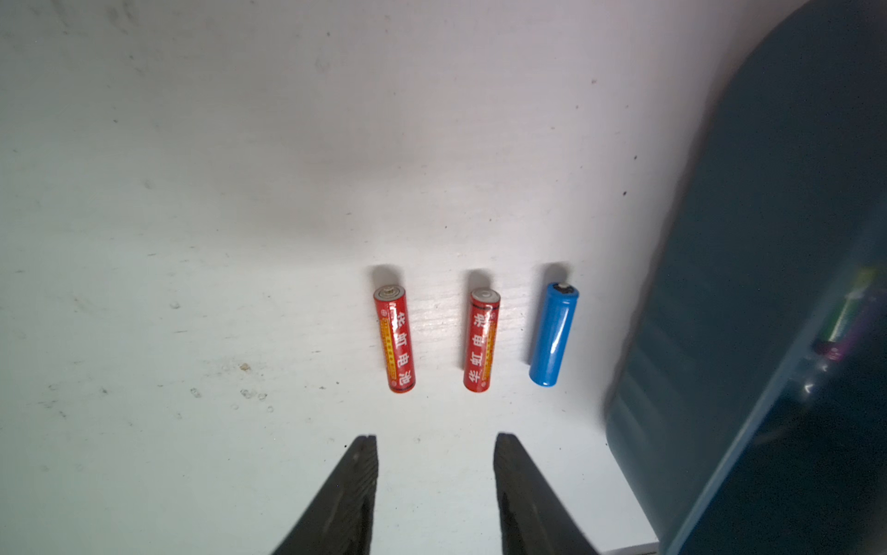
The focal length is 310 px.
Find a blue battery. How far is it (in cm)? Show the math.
Pixel: (553, 334)
Edge pixels: (539, 384), (565, 282)
Apparent span = √((565 − 539)² + (384 − 282)²) = 105 px
Real span ≈ 5.0 cm
Depth = focal length × real span ÷ apparent span = 310 × 5.0 ÷ 105 = 14.8 cm
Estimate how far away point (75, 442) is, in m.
0.148
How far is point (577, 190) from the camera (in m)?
0.126
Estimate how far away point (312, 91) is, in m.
0.102
